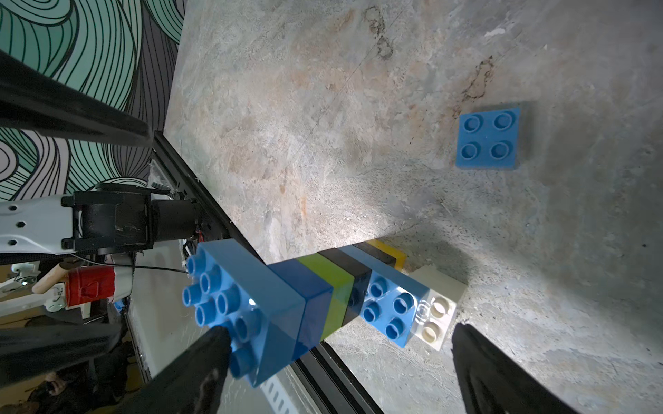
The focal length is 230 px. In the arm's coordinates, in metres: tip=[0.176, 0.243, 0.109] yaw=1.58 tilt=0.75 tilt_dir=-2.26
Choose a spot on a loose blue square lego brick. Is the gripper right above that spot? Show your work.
Loose blue square lego brick: at (488, 137)
Going straight down, the gripper lands at: (388, 297)
Gap right in the picture ≈ 0.046 m
Gap up in the picture ≈ 0.089 m
Picture right, in the arm's axes = (cos(yaw), sin(yaw)) = (cos(1.58), sin(1.58)) = (-0.009, 1.000)
Picture up, in the arm's axes = (-sin(yaw), cos(yaw)) = (-1.000, -0.009)
Move = gap right × picture right + gap up × picture up = 0.046 × (-0.009, 1.000) + 0.089 × (-1.000, -0.009) = (-0.089, 0.045) m
New position = tip + move = (0.176, 0.243) + (-0.089, 0.045) = (0.087, 0.288) m
Distance to move = √((-0.089)² + 0.045²) = 0.100 m
Lined up (within 0.02 m)? 0.100 ≥ 0.02, so no
